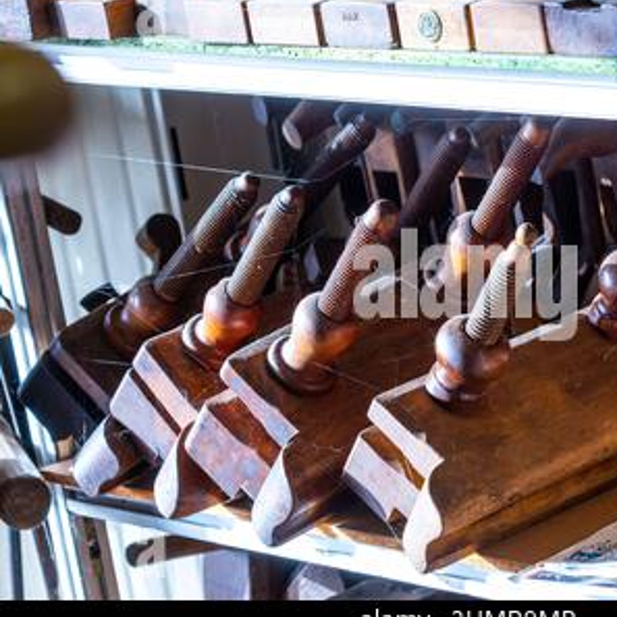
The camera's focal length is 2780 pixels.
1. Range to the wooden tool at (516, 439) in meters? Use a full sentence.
The depth of the wooden tool at (516, 439) is 1.6 m.
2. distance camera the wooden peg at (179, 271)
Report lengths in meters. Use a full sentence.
As far as I can tell, the wooden peg at (179, 271) is 1.8 m from the camera.
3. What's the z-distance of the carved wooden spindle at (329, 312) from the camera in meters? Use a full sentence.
As far as I can tell, the carved wooden spindle at (329, 312) is 1.6 m from the camera.
